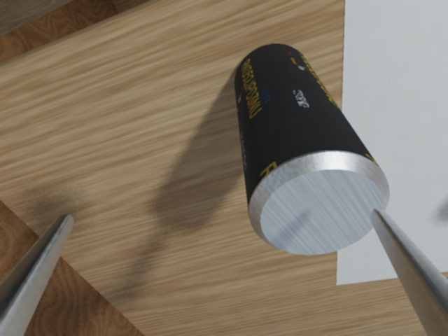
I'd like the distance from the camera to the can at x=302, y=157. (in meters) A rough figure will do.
0.11
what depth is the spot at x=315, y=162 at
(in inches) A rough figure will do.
4
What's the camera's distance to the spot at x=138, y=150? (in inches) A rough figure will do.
10
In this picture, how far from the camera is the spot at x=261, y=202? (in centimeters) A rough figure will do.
11
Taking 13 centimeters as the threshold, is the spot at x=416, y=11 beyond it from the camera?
yes
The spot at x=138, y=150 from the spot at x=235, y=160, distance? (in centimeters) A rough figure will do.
8
